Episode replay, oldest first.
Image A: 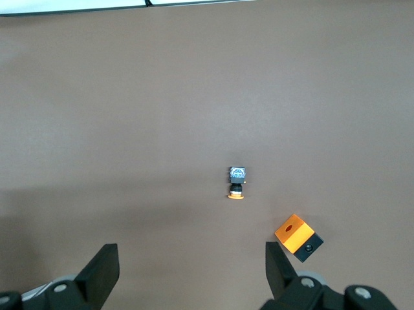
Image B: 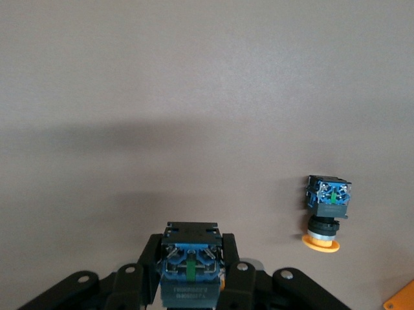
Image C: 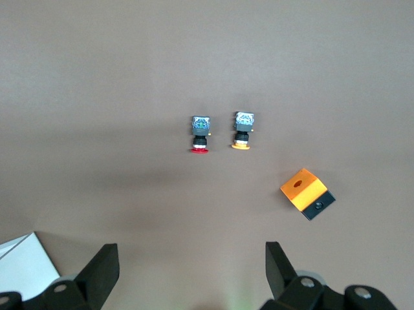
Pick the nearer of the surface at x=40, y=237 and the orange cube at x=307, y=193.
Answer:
orange cube at x=307, y=193
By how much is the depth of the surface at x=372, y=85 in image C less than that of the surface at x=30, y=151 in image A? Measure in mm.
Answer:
101
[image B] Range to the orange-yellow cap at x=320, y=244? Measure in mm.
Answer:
266
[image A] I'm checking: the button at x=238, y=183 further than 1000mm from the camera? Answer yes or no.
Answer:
no
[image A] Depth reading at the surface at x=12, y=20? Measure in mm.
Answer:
610
